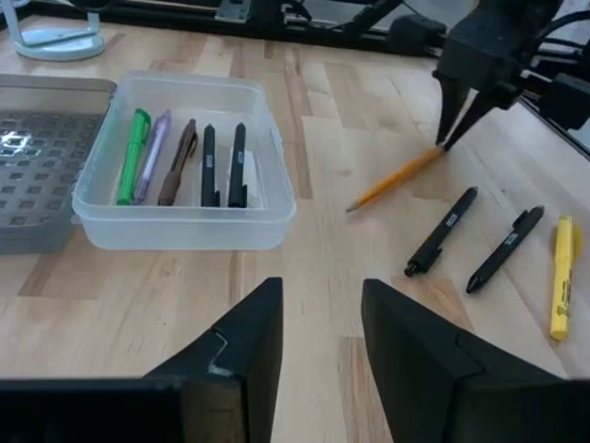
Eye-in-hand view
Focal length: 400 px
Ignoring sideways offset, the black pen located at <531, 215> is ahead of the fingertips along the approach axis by 0.228 meters.
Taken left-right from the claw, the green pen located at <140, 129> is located 0.142 meters left.
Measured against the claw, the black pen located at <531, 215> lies right.
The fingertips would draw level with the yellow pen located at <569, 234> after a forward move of 0.196 meters.
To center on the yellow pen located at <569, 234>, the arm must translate right.
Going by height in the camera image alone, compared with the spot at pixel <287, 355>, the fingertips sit higher.
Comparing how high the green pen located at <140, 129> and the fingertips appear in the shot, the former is higher.
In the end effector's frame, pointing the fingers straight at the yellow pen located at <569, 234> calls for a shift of 0.213 meters right and 0.058 meters down.
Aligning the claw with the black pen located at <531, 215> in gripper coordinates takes 0.200 meters right and 0.053 meters down.
